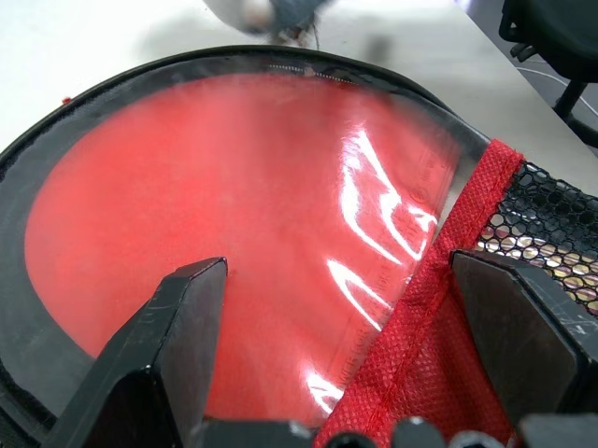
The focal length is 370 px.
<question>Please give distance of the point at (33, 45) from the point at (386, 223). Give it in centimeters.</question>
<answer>25.2 centimeters.</answer>
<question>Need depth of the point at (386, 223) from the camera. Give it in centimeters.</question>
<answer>12.0 centimeters.</answer>
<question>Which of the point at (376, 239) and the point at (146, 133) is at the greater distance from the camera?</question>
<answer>The point at (146, 133).</answer>
